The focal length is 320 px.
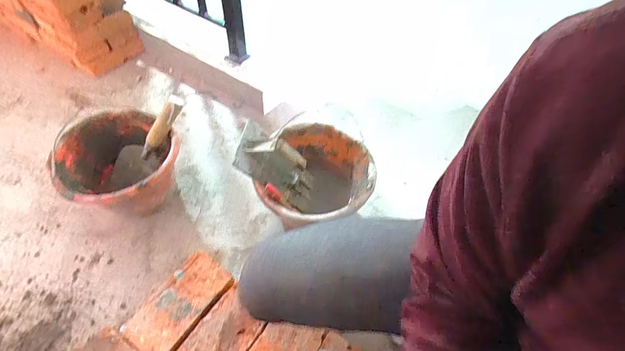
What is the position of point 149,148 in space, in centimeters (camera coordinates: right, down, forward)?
(-34.8, -5.7, 68.8)

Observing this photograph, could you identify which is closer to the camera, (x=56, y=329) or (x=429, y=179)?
(x=56, y=329)

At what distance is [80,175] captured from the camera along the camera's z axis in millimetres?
691

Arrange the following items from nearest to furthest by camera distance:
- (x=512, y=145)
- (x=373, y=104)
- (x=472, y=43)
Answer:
(x=512, y=145) → (x=472, y=43) → (x=373, y=104)

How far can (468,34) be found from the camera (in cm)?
86.4

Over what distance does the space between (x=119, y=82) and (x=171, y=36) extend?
8.21 inches

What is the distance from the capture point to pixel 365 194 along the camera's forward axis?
0.627 metres

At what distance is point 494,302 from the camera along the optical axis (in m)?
0.302

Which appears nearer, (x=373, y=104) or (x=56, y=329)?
(x=56, y=329)

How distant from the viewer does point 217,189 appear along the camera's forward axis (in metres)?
0.798

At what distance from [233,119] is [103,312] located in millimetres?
552

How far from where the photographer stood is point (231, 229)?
748 millimetres

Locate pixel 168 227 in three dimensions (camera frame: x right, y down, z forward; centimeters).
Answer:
(-32.7, 11.8, 72.9)

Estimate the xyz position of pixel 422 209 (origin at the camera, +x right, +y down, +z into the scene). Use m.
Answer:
(0.466, 0.143, 1.360)

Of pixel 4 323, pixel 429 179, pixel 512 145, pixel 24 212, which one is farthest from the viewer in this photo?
pixel 429 179

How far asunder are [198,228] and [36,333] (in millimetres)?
336

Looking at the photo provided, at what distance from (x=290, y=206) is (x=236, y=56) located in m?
0.514

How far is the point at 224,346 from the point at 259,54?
72.1 cm

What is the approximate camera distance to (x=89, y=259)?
68.3 cm

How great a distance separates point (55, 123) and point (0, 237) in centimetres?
31.4

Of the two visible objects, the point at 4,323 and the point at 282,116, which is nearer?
the point at 4,323

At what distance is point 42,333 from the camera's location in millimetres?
599

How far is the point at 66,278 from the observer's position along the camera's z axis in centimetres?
65.6
